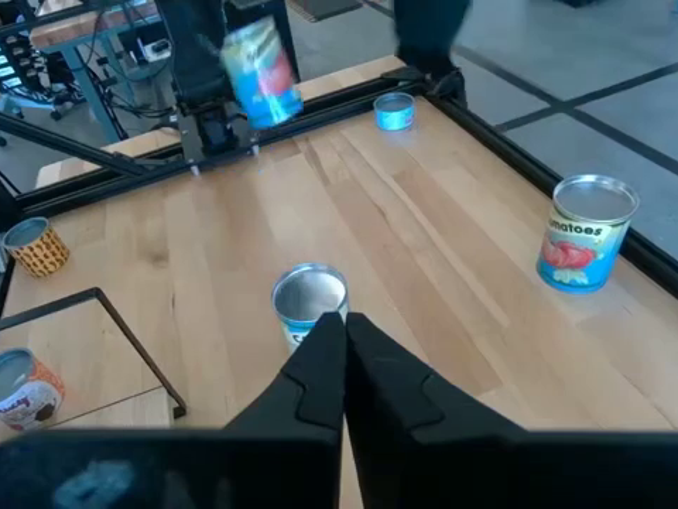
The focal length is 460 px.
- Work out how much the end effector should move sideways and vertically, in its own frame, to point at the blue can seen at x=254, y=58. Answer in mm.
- Left by 63 mm, up by 79 mm.
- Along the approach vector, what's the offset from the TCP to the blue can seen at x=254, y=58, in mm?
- Around 414 mm.
